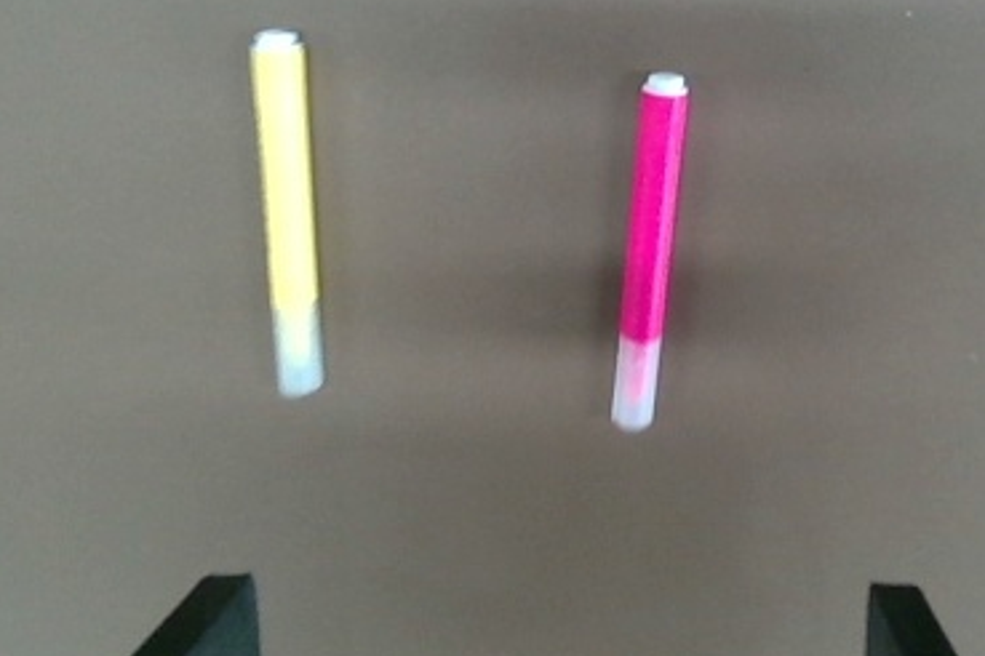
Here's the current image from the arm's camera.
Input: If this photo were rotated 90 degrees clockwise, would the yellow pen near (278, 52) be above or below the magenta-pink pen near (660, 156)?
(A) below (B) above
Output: B
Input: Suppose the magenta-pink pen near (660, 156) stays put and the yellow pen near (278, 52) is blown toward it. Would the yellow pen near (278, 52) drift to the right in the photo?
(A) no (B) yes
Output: B
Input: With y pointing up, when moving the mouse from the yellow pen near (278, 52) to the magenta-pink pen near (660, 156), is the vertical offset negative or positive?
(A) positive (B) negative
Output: B
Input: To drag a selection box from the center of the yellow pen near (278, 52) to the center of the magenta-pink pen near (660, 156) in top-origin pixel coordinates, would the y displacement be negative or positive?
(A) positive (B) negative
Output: A
